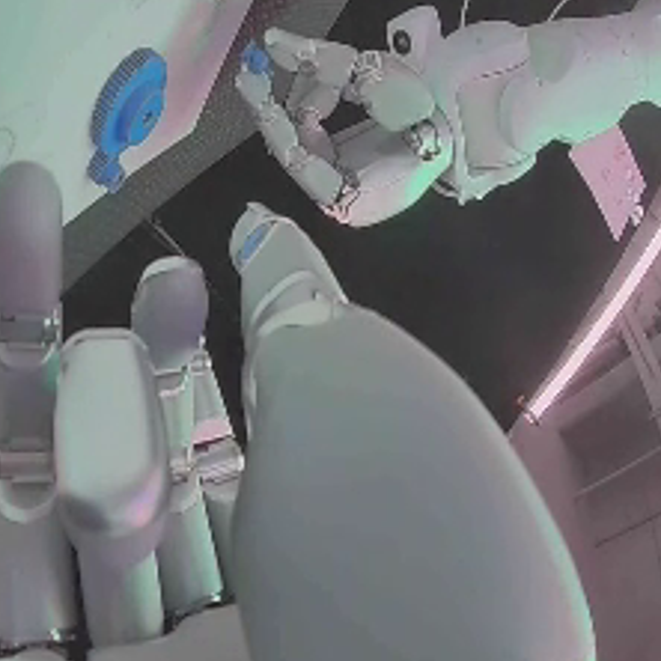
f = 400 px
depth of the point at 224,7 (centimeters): 27
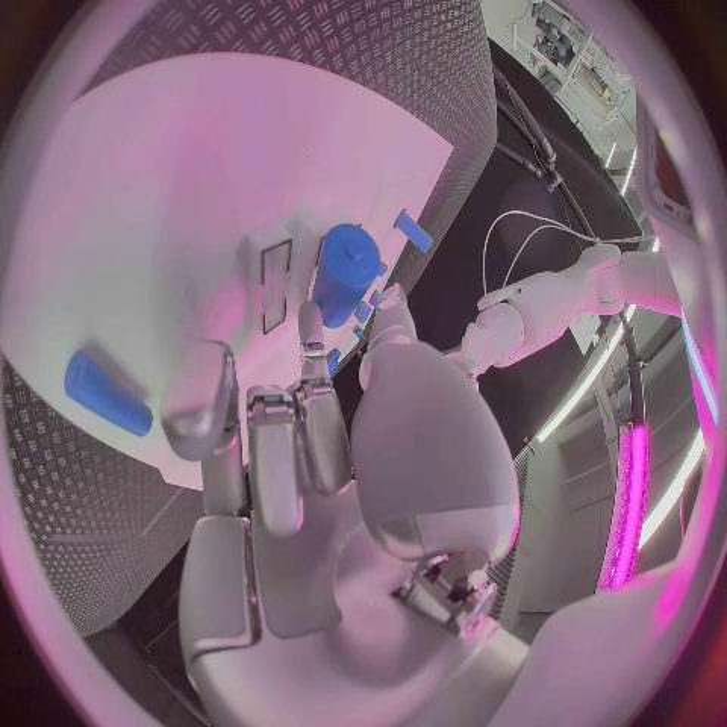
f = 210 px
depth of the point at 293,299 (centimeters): 13
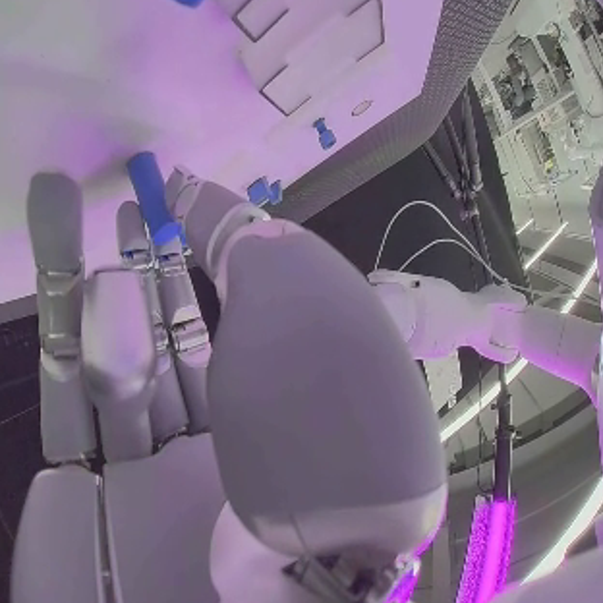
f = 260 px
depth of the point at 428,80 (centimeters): 25
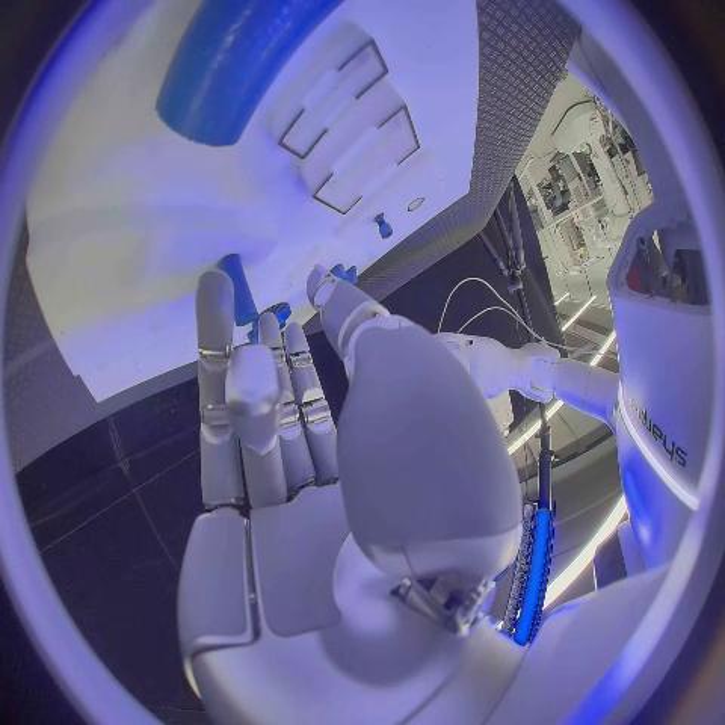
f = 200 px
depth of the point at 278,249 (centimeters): 16
